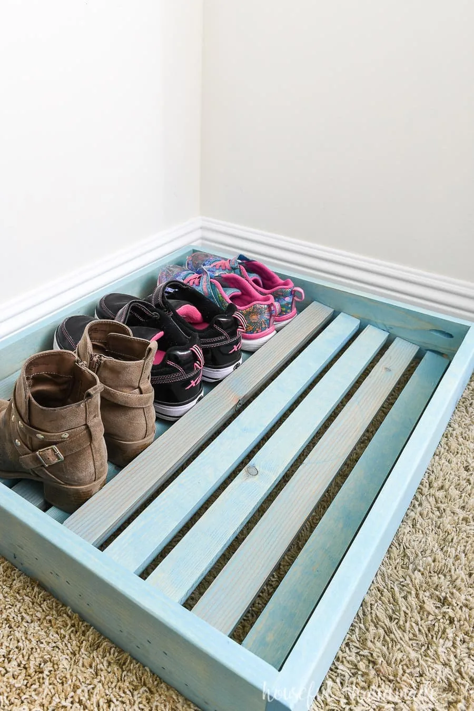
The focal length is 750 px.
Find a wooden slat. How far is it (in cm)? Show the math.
Position in the image: (341, 521)
Endpoints: (260, 655), (439, 357)
Size in the image = sqrt((439 - 260)^2 + (655 - 357)^2) = 348 px
Real size: about 38.3 cm
Distance from the camera = focal length * real size / size in the image = 750 * 38.3 / 348 = 82.5 cm
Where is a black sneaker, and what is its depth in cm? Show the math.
Position in the image: (167, 359)
Endpoints: (69, 316), (201, 386)
Size in the image = sqrt((201 - 69)^2 + (386 - 316)^2) = 149 px
Real size: about 18.3 cm
Distance from the camera = focal length * real size / size in the image = 750 * 18.3 / 149 = 92.1 cm
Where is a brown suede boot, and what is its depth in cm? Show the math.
Position in the image: (122, 386)
Endpoints: (109, 321), (134, 457)
Size in the image = sqrt((134 - 109)^2 + (457 - 321)^2) = 138 px
Real size: about 15.4 cm
Distance from the camera = focal length * real size / size in the image = 750 * 15.4 / 138 = 83.7 cm
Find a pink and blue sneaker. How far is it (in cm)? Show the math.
Position in the image: (254, 278)
Endpoints: (195, 252), (301, 300)
Size in the image = sqrt((301 - 195)^2 + (300 - 252)^2) = 116 px
Real size: about 17.5 cm
Distance from the camera = focal length * real size / size in the image = 750 * 17.5 / 116 = 113.1 cm
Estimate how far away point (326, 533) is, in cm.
82.5
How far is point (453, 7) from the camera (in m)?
0.986
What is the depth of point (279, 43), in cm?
112.5
